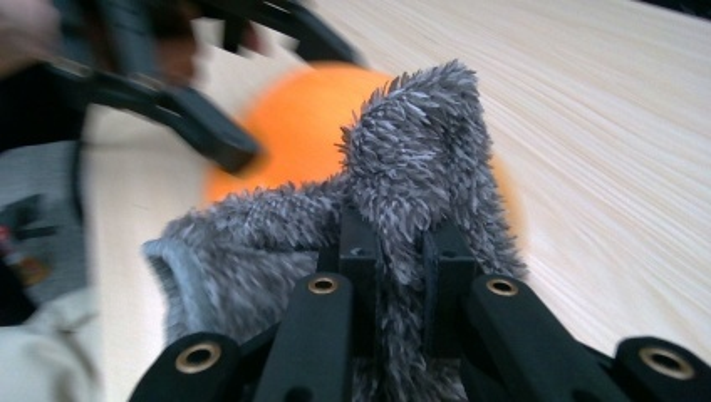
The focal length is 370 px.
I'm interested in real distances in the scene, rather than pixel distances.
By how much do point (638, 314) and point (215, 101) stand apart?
1.125ft

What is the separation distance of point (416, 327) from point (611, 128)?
277 mm

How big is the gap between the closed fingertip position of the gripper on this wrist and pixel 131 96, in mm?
103

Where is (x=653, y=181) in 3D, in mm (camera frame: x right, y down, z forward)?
(193, -12, 235)

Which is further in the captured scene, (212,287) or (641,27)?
(641,27)

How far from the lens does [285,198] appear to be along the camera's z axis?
0.10 meters

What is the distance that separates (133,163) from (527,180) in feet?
0.94

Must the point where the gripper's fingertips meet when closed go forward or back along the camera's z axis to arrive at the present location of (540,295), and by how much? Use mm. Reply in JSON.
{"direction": "forward", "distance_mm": 74}

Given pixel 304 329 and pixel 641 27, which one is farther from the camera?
pixel 641 27

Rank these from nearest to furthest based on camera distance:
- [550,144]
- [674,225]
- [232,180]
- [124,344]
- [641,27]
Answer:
1. [232,180]
2. [124,344]
3. [674,225]
4. [550,144]
5. [641,27]

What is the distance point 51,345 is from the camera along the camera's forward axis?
10.65 inches

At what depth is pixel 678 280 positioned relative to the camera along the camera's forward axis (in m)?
0.19

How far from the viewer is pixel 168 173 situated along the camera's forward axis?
0.878ft

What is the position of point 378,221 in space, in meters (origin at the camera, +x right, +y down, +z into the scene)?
(0.005, 0.005, 0.085)

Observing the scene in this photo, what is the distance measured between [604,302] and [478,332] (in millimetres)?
159

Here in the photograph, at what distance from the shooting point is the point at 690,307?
17.7 cm

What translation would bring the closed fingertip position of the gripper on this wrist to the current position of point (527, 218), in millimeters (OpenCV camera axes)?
(95, 4, 108)

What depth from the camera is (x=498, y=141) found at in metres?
0.27

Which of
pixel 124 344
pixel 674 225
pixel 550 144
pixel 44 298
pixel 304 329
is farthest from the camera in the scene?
pixel 44 298

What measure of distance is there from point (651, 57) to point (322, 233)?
0.41m

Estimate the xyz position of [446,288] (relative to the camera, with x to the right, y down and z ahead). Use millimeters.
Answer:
(19, 18, 74)

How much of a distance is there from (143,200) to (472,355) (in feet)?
0.82

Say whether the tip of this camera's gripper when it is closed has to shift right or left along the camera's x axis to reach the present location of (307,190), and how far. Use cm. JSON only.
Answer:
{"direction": "left", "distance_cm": 2.1}

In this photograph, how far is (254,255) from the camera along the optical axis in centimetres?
9.0

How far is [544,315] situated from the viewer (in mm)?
61

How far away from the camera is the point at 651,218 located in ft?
0.70
